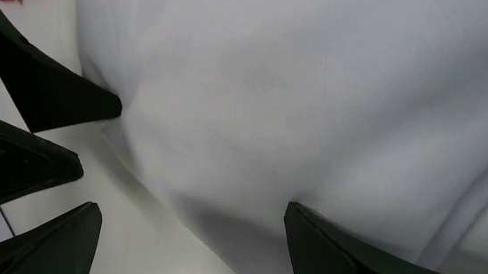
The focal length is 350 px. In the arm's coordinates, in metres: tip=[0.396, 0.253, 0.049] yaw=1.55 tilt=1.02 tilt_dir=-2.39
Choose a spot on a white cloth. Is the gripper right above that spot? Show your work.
White cloth: at (320, 81)
Going straight down, the gripper lands at: (247, 196)
Offset right in the picture ≈ 0.036 m
Offset up in the picture ≈ 0.055 m
Picture right, in the arm's axes = (cos(yaw), sin(yaw)) = (cos(1.55), sin(1.55)) = (0.021, 1.000)
Picture up, in the arm's axes = (-sin(yaw), cos(yaw)) = (-1.000, 0.021)
Move = offset right × picture right + offset up × picture up = 0.036 × (0.021, 1.000) + 0.055 × (-1.000, 0.021) = (-0.054, 0.037) m
Target = tip + move = (0.396, 0.253) + (-0.054, 0.037) = (0.342, 0.290) m
Distance to move = √((-0.054)² + 0.037²) = 0.065 m
Lined up (within 0.02 m)? 0.065 ≥ 0.02, so no
